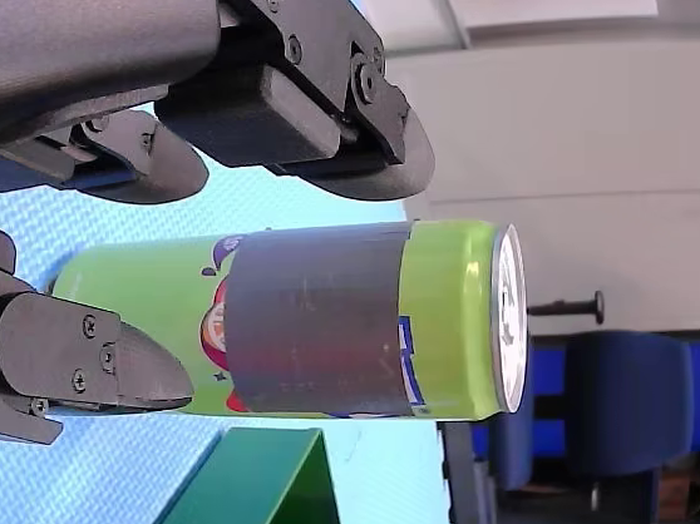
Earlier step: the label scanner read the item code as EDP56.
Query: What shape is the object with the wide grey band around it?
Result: It is a cylinder.
Query: Would you say the spot at pixel (79, 258) lies more than 0.1 meters from where the camera is? Answer yes or no.
Result: Yes
Query: What's the camera depth reading for the spot at pixel (167, 272)? In m, please.
Result: Estimated at 0.242 meters.
Query: Let me know the depth of the green can at (318, 322). In m, please.
Result: About 0.222 meters from the camera.
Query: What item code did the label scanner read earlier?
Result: The label scanner read the item code EDP56.
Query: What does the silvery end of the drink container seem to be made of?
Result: Shiny metal
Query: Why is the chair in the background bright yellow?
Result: The chair in the background isn't yellow; it is blue.
Query: How far does the spot at pixel (132, 306) lie from the point of view of this shot? In m, please.
Result: Roughly 0.240 meters.
